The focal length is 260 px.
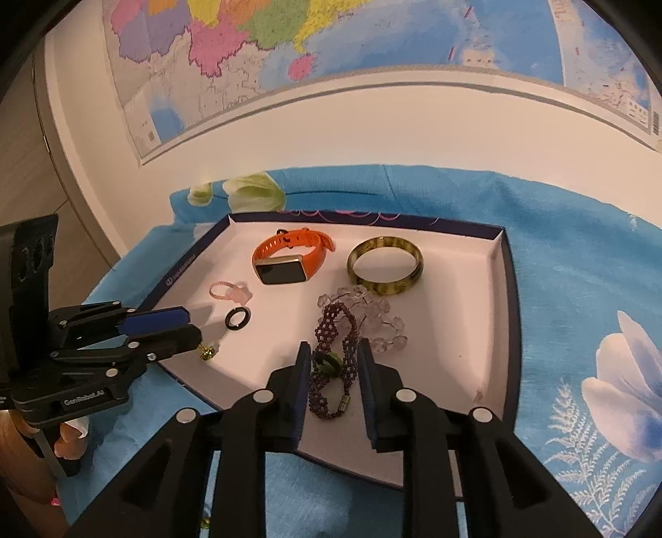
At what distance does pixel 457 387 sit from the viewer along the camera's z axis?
0.125 m

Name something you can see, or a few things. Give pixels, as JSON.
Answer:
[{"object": "dark beaded bracelet", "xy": [333, 364]}, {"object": "clear bead bracelet", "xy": [372, 319]}]

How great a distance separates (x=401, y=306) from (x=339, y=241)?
0.094 meters

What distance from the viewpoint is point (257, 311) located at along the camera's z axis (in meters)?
0.200

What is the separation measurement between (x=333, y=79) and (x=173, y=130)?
33.2cm

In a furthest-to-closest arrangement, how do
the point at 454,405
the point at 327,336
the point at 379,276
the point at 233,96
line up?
the point at 233,96, the point at 379,276, the point at 327,336, the point at 454,405

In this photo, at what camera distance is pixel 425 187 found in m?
0.236

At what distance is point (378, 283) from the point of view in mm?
180

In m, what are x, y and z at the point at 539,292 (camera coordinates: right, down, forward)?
(0.161, 0.005, 0.149)

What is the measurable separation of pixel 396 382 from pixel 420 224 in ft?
0.492

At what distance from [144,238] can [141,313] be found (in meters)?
0.379

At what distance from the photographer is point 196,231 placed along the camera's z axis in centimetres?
34.9

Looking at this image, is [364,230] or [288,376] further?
[364,230]

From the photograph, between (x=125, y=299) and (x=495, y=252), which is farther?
(x=125, y=299)

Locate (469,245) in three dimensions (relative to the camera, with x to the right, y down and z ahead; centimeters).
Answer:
(11.4, -3.4, 18.7)

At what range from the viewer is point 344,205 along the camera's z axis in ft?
0.950

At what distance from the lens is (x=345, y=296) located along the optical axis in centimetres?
16.0

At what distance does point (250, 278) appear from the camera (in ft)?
0.760
